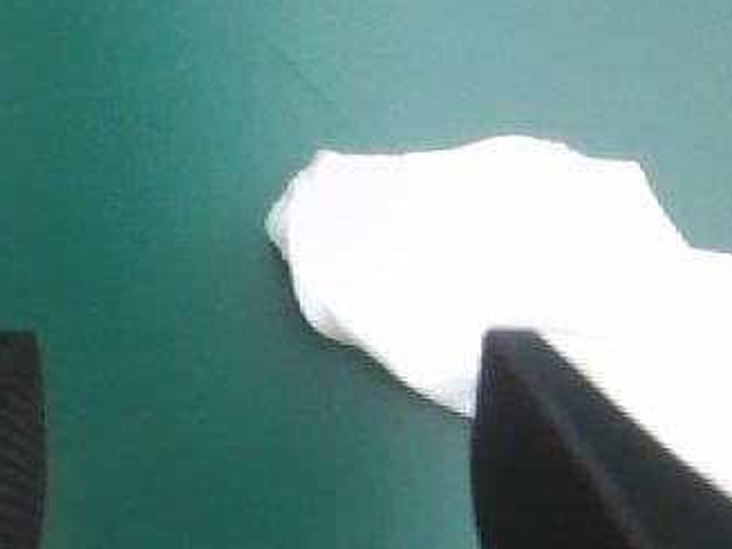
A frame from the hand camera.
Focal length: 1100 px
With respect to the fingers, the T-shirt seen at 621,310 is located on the right.
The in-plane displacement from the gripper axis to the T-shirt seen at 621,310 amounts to 4.1 inches to the right and 3.5 inches down.
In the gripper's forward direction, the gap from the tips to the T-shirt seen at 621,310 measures 6.8 inches.
